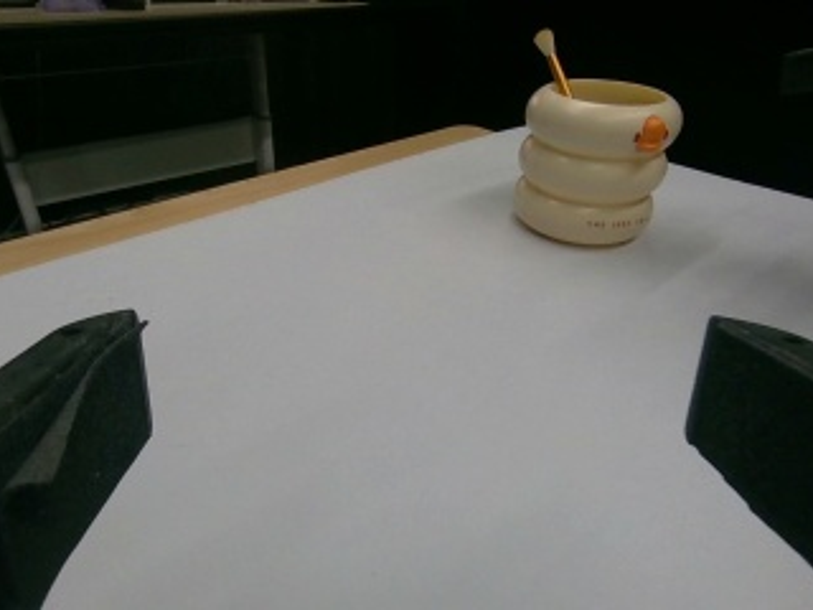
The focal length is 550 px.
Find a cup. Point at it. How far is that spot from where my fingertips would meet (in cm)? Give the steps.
Where the fingertips would meet: pixel (410, 315), depth ≈ 11.2 cm
Cup: pixel (595, 166), depth ≈ 36.7 cm
Forward = object depth − fingertip depth = 36.7 − 11.2 = 25.5 cm
Right of the fingertips ≈ 14.6 cm
Down from the fingertips ≈ -9.5 cm
Straight-line distance = √(forward² + right² + down²) = √(25.5² + 14.6² + (-9.5)²) = 30.9 cm
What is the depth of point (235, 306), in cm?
33.4
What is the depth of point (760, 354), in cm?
7.5
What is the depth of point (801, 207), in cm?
47.9
